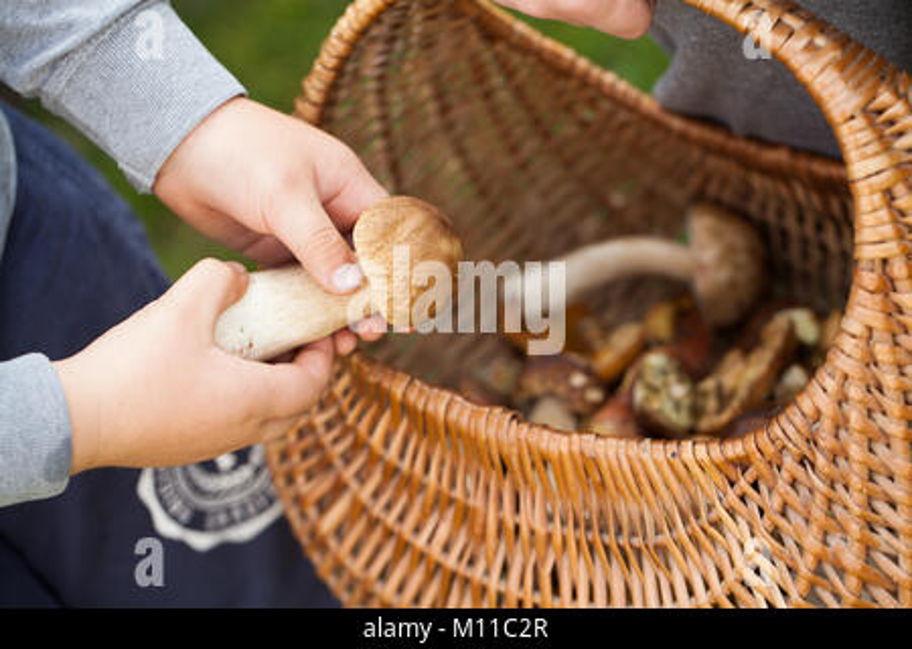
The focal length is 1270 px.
The physical width of the brown mushroom cap seen at (420,250) comes out to 5.0 cm.
Given the brown mushroom cap seen at (420,250) and the porcini mushroom seen at (694,262), the farther one from the lens is the porcini mushroom.
The porcini mushroom seen at (694,262) has a width of 6.1 cm.
The longest side of the porcini mushroom seen at (694,262) is approximately 13.4 cm.
